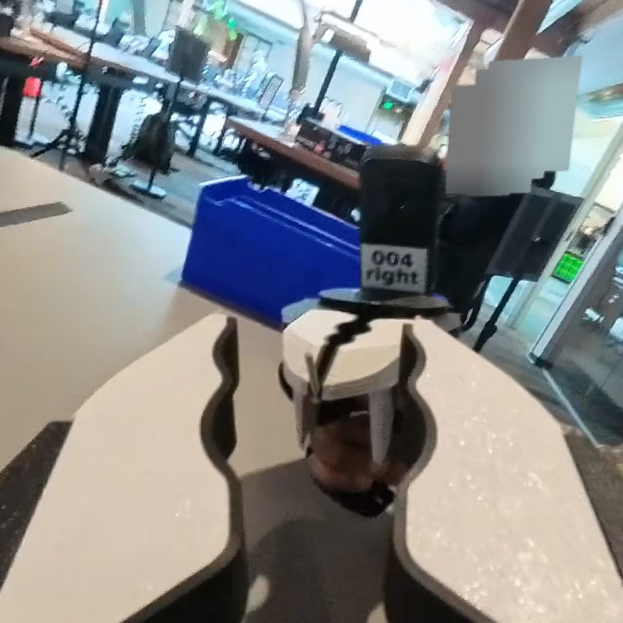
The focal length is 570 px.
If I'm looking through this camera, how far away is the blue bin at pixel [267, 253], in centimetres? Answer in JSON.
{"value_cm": 60.2}
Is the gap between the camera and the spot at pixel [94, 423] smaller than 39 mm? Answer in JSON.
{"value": false}
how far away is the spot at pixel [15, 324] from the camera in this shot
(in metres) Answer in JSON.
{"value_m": 0.405}
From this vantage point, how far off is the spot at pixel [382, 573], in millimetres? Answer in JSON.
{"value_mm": 313}
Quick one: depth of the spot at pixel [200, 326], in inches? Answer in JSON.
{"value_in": 4.7}
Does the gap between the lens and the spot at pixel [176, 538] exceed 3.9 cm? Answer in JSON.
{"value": true}
